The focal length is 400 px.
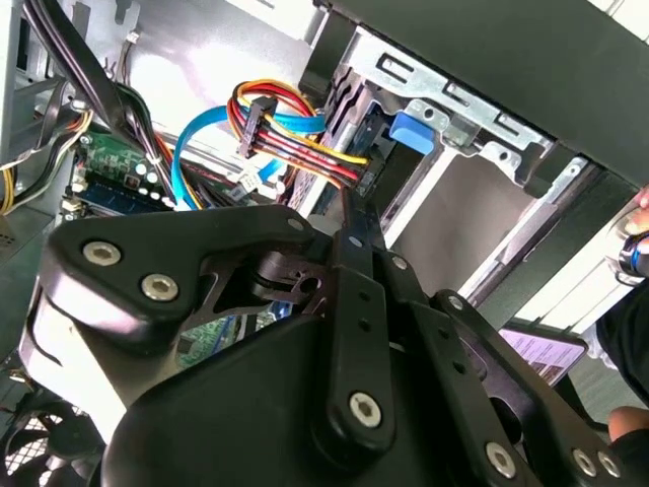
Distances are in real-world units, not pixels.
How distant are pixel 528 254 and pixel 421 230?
0.420ft

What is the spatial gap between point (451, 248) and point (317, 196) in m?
0.10

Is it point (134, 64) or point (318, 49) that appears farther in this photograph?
point (134, 64)

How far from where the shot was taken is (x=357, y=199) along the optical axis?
6.08 inches

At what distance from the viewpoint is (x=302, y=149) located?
157 millimetres

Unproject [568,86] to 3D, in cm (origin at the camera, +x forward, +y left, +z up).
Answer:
(13.0, -8.0, 5.0)

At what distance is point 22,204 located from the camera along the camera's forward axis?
330 mm

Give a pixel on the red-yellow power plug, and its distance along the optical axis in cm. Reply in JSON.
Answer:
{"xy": [363, 172], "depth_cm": 15.7}

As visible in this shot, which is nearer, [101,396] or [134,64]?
[101,396]

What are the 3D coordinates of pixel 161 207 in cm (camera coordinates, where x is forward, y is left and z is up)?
(31.6, 12.8, 2.7)

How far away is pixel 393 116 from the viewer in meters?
0.16

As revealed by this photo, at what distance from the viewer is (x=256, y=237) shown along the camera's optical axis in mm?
99

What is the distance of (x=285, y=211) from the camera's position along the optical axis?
0.12 m

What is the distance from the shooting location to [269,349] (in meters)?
0.08

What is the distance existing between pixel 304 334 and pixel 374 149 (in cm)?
9.6

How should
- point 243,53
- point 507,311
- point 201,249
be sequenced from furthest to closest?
point 243,53
point 507,311
point 201,249

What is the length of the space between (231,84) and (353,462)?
283 millimetres

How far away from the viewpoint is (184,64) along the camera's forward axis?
28.3 centimetres
